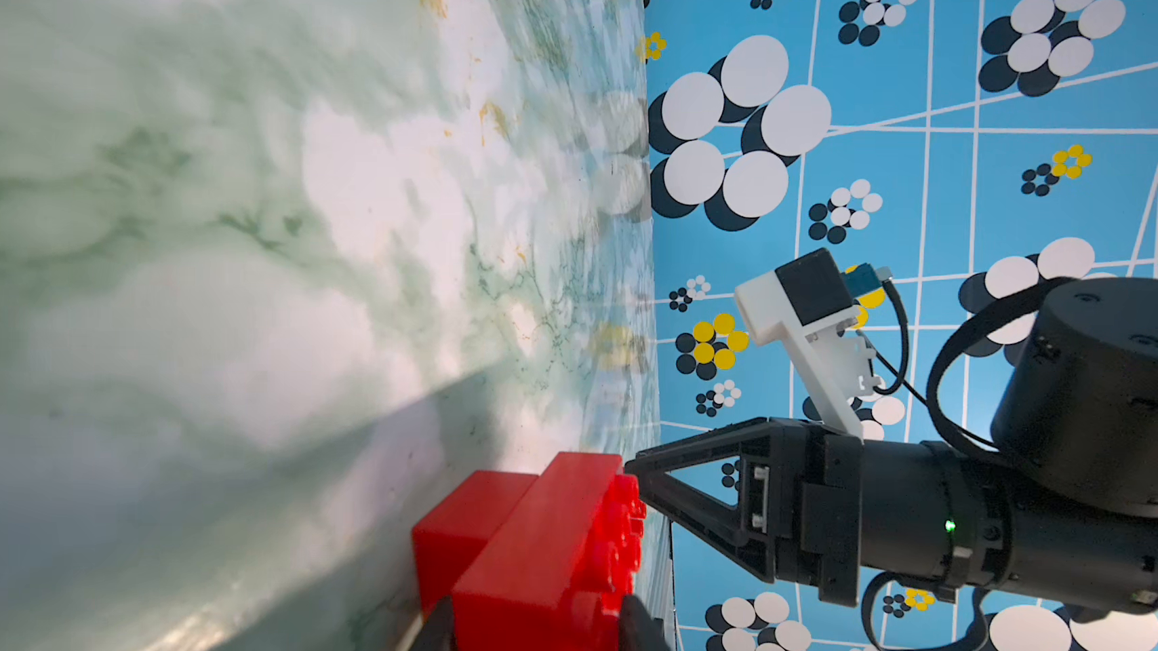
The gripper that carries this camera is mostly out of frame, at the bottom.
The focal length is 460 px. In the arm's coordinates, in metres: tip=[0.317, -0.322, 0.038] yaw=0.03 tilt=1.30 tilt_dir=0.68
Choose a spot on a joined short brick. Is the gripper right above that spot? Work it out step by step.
Joined short brick: at (461, 524)
Spot straight below the gripper: (422, 606)
Offset right in the image ≈ 0.000 m
Offset up in the image ≈ 0.017 m
Image right, in the arm's axes = (cos(yaw), sin(yaw)) = (cos(0.03), sin(0.03)) = (1.000, 0.030)
Image up, in the arm's axes = (-sin(yaw), cos(yaw)) = (-0.030, 1.000)
Move = offset right · image right + offset up · image up = 0.000 · (1.000, 0.030) + 0.017 · (-0.030, 1.000) = (-0.001, 0.017) m
New position = tip + move = (0.317, -0.322) + (-0.001, 0.017) = (0.316, -0.305) m
Distance to move = √((-0.001)² + 0.017²) = 0.017 m
Lined up (within 0.02 m)? 0.017 < 0.02, so yes
